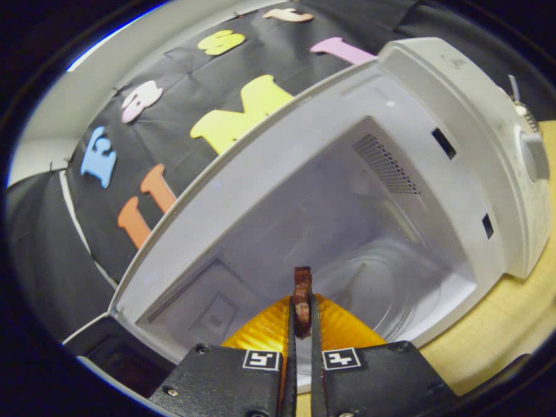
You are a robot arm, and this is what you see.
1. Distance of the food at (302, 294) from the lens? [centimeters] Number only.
12.6
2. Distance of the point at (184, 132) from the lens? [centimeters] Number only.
58.5
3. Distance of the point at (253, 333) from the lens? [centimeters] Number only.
8.3
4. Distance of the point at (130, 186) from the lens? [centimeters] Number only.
59.6
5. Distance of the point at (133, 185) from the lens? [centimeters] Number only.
59.6
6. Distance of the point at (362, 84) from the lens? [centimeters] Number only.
8.4
